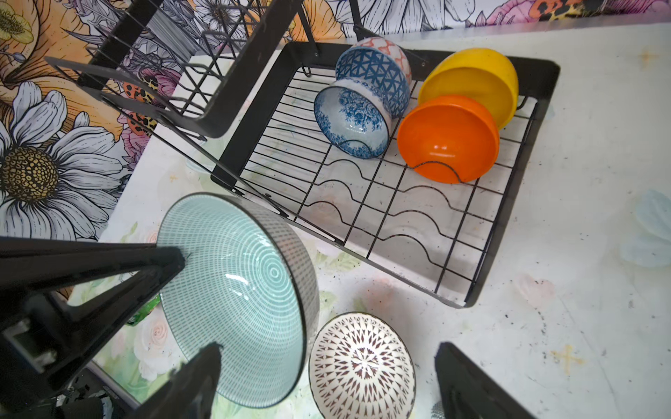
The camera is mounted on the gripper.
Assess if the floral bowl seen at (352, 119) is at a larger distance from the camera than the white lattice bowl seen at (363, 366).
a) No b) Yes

b

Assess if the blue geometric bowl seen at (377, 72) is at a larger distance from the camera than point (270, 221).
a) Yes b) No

a

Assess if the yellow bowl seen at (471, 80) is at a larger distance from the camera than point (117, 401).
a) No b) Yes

a

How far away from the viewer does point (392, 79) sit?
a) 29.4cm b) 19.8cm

a

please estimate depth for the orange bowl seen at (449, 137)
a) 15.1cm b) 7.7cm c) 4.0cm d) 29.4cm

d

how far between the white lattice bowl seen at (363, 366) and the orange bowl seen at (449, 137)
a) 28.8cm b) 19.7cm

a

